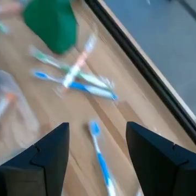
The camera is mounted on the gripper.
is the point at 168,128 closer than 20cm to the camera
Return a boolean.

False

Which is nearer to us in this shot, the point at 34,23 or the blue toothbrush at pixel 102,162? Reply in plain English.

That's the blue toothbrush at pixel 102,162.

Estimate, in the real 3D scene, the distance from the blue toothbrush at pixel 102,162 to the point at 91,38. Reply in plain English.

Looks like 28.0cm.

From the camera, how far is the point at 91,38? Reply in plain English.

That's 42.1cm.

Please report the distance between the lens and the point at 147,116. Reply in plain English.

39.0cm, roughly.

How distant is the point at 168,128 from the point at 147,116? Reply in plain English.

They're about 5.1cm apart.

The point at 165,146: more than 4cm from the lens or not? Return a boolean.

True

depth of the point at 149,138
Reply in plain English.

Roughly 8.1cm.

